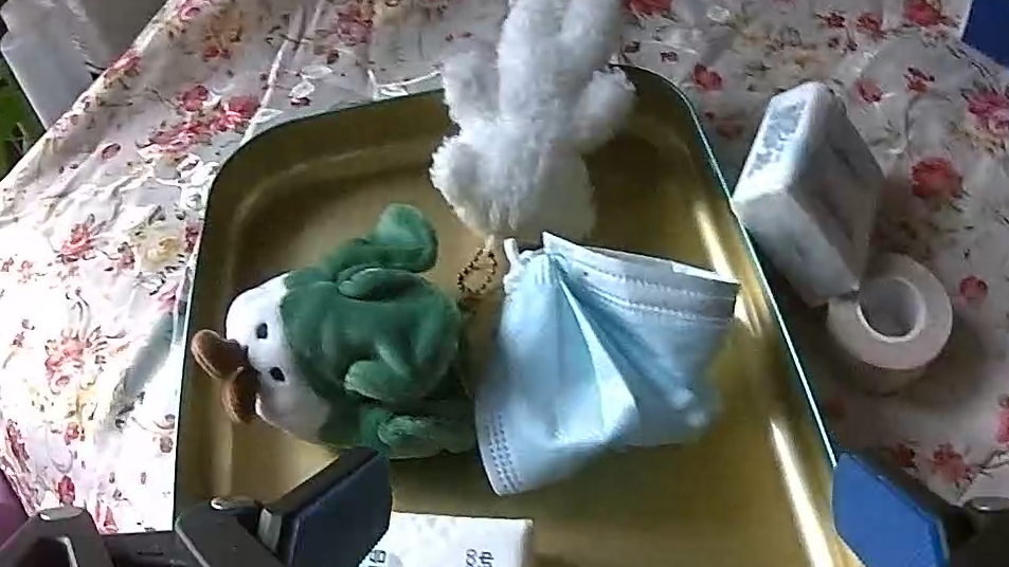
> which is deeper the brassy metal tray or the fluffy white plush at (536, 103)
(1) the fluffy white plush
(2) the brassy metal tray
(1)
> Would a 5 centimetres slot accommodate the pleated blue face mask widthwise?
(1) Yes
(2) No
(2)
> The pleated blue face mask — depth?
(1) 51.0 centimetres
(2) 24.3 centimetres
(3) 16.8 centimetres
(4) 35.2 centimetres
(2)
